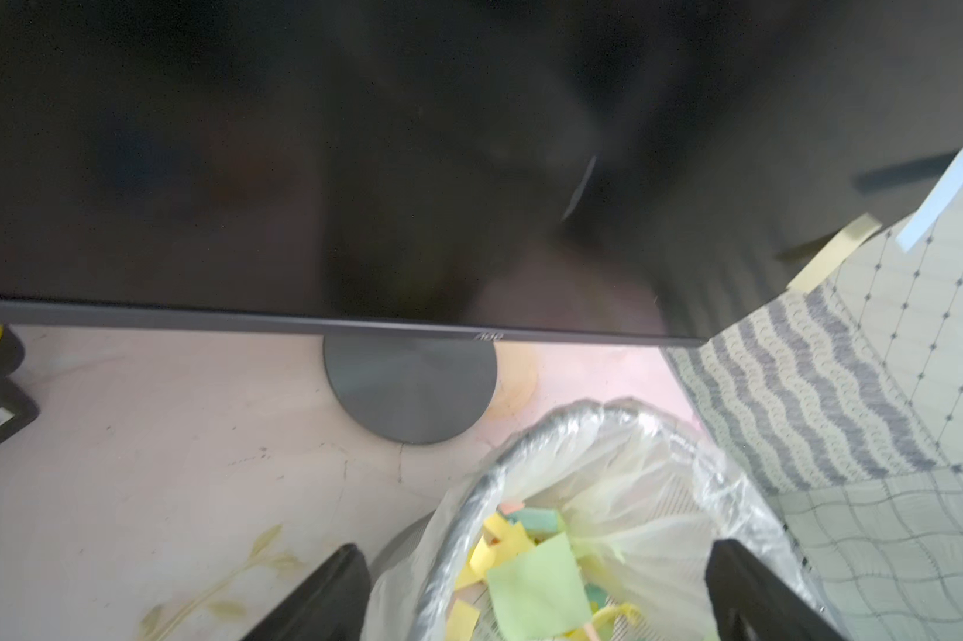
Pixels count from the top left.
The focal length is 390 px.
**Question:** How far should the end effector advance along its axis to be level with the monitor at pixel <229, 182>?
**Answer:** Around 9.1 centimetres forward.

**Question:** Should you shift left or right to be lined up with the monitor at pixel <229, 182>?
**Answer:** That's left.

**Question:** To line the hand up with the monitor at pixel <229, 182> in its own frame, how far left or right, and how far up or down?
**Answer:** Move 11.4 centimetres left and 7.2 centimetres up.

